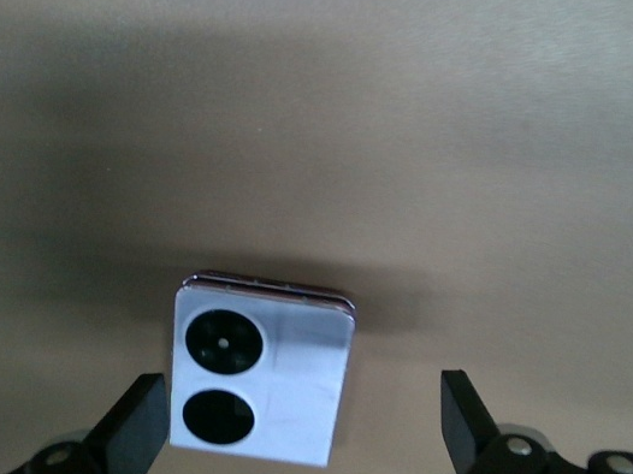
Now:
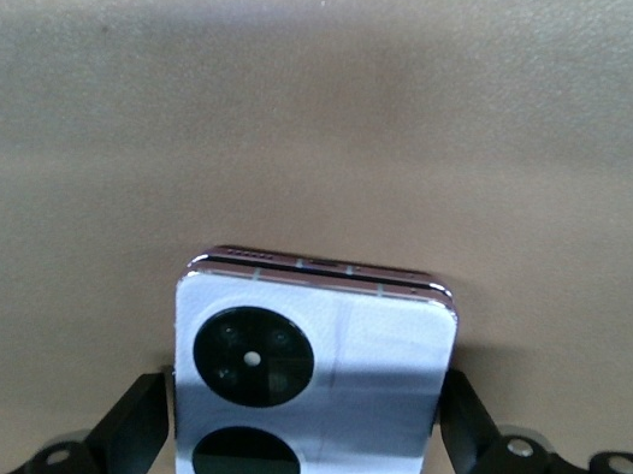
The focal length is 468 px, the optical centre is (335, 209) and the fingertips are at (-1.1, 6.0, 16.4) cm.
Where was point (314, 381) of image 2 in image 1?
[263, 358]
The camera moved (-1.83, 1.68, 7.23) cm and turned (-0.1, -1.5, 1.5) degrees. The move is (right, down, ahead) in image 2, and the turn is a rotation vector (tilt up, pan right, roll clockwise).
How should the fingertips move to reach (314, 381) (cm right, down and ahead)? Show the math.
Match in image 1: (263, 358)
Lens distortion: small
With the camera's turn undone = (263, 358) rotated by (0.1, 1.5, -1.5) degrees = (279, 358)
Shift in x = 279 - 314 = -35 px
Pixels from centre = 279 - 335 = -56 px
Depth = (focal length * move right - pixels from centre * move ahead) / shift = (468 * (-1.83) - (-56) * 7.23) / (-35) = (-856.44 - (-404.88)) / (-35) = -451.56 / (-35) = 12.9 cm
Right of the camera = (x - centre x) * depth / focal length = (314 - 335) * 12.9 / 468 = -0.6 cm
Down from the camera = (y - centre y) * depth / focal length = (381 - 209) * 12.9 / 468 = 4.7 cm
From the fingertips = (right, down, depth) - fingertips = (-0.6, 4.7, 12.9) - (-1.1, 6.0, 16.4) = (0.5, -1.3, -3.5) cm
Would closing now pinch that exact spot? maybe
